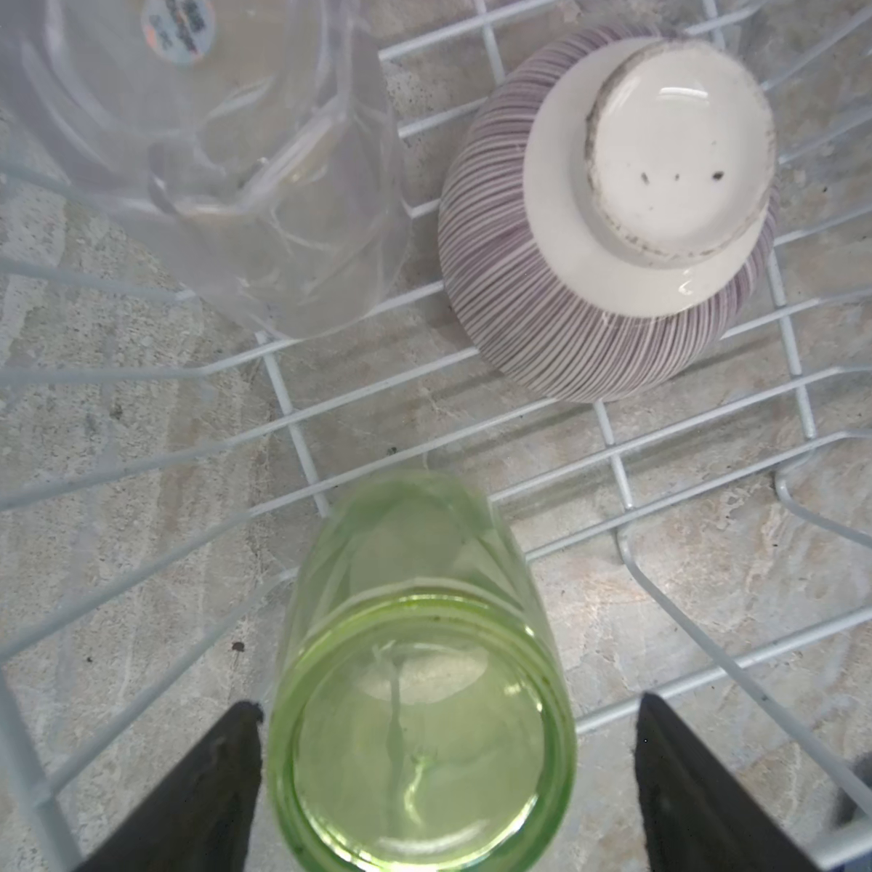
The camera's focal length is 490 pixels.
**Question:** Tell me the sideways distance I'd have to cover to line up with the green tumbler at [422, 724].
**Answer:** 2 millimetres to the left.

**Question:** need to line the fingers up with the pink-striped bowl at [577, 352], which way, left or right?
**Answer:** Right.

**Question:** quick one: wrist camera frame, up or down for the fingers to point at the pink-striped bowl at [577, 352]
**Answer:** Up.

**Question:** How far is it, along the gripper's heading, from the fingertips to the pink-striped bowl at [577, 352]?
**Answer:** Approx. 83 millimetres.

